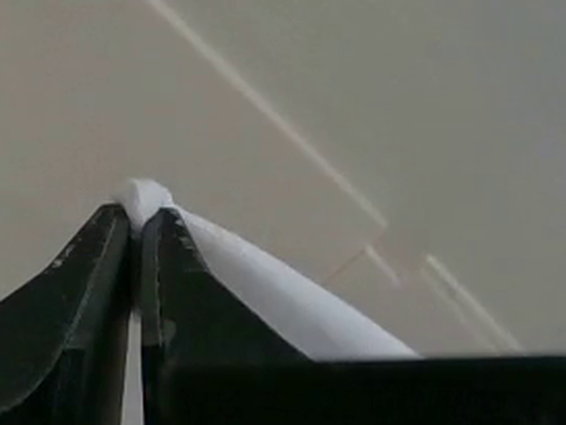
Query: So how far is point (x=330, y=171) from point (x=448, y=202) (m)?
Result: about 0.231 metres
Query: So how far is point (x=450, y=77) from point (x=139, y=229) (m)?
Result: about 0.918 metres
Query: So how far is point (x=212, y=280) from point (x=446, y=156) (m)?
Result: about 1.023 metres
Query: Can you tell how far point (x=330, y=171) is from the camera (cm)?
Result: about 101.1 centimetres
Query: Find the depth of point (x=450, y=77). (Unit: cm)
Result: about 100.7 centimetres
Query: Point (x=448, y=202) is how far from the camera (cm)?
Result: about 116.4 centimetres
